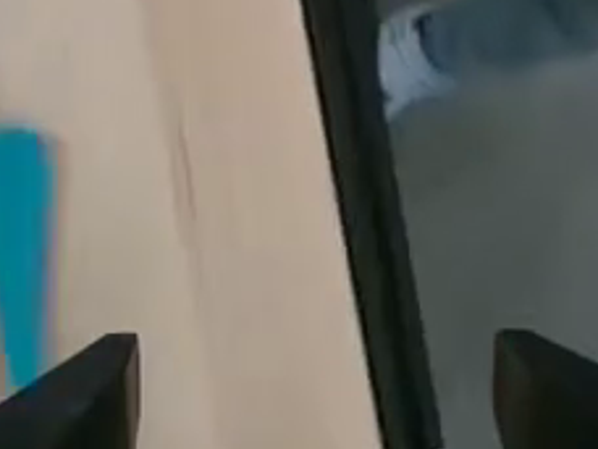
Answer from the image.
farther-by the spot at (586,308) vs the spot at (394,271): 1025 mm
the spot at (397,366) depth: 292 mm
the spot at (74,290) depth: 247 mm
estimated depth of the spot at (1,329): 238 mm
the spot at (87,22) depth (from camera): 247 mm
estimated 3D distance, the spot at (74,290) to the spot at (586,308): 1184 mm
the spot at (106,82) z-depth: 250 mm
